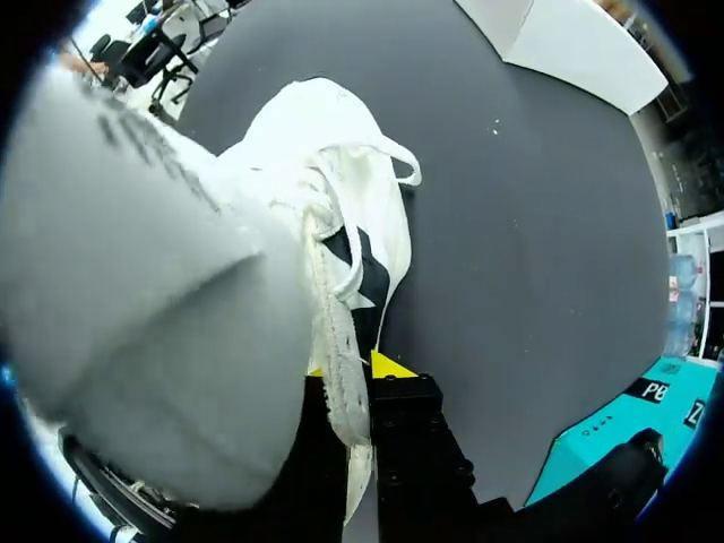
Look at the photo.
1. So how far away from us is pixel (545, 196) in this picture? I need it in millimetres.
Close to 152 mm.
2. Give me the range from the camera to pixel (475, 135). I need it in millimetres.
Approximately 160 mm.
3. What's the depth to pixel (447, 144)? I need it in millimetres.
The depth is 162 mm.
